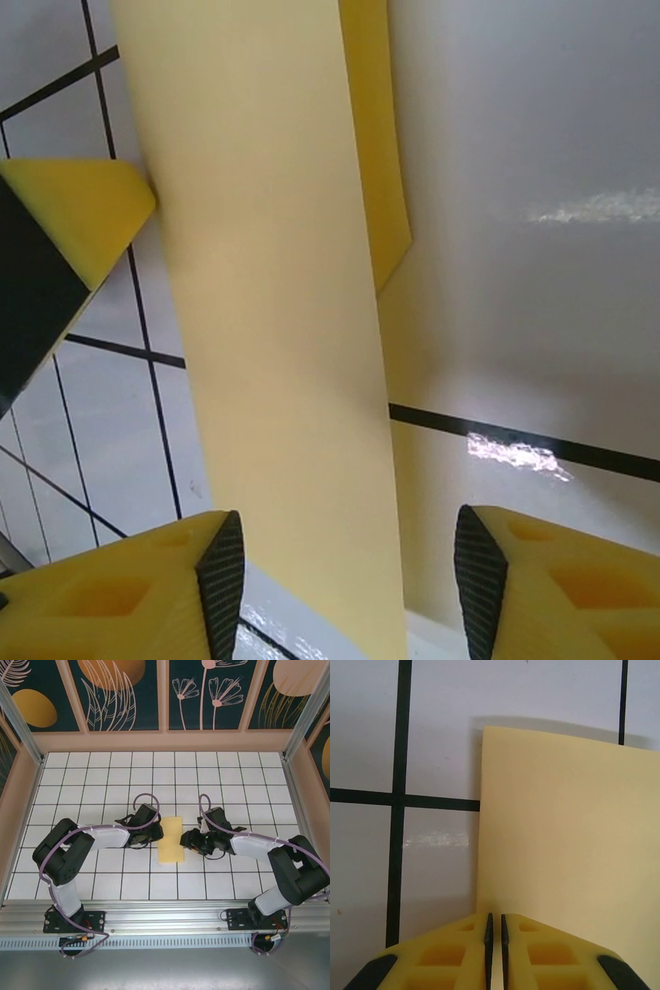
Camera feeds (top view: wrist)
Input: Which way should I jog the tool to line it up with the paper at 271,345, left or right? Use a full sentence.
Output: To line up with the paper at 271,345, the gripper must shift left.
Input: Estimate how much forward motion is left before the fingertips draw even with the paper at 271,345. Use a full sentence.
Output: Moving straight along its axis, the tool tip reaches the level of the paper at 271,345 after 0.063 m.
